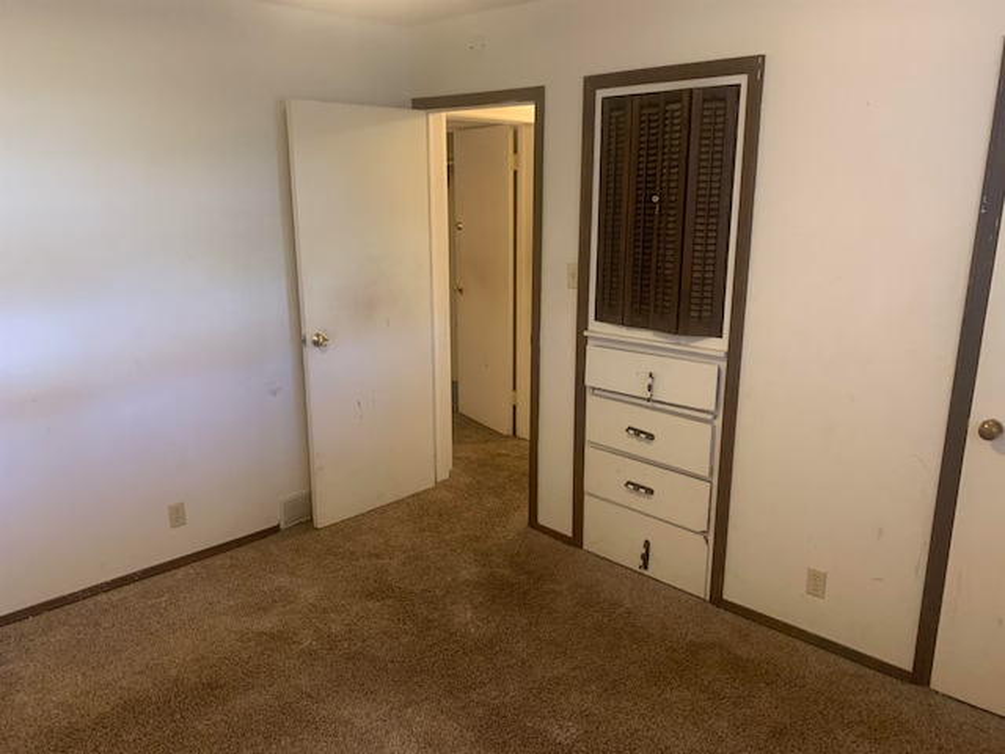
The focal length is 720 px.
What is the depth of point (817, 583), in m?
2.559
